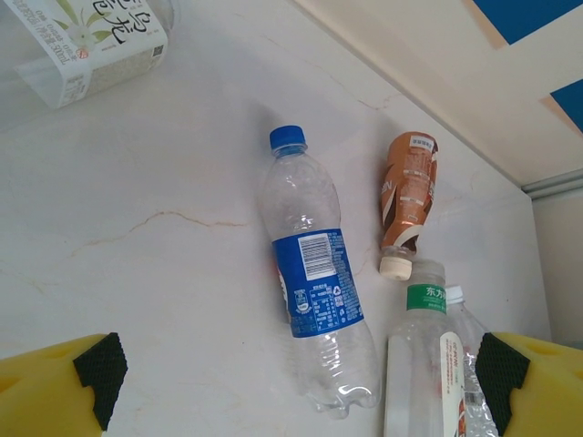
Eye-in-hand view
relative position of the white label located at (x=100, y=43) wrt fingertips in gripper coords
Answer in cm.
left 11.8cm / up 7.4cm / forward 16.7cm
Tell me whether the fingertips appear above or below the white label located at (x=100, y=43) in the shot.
below
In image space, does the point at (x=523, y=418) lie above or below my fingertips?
below
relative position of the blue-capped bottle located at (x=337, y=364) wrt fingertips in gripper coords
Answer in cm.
right 3.1cm / down 14.0cm / forward 12.2cm
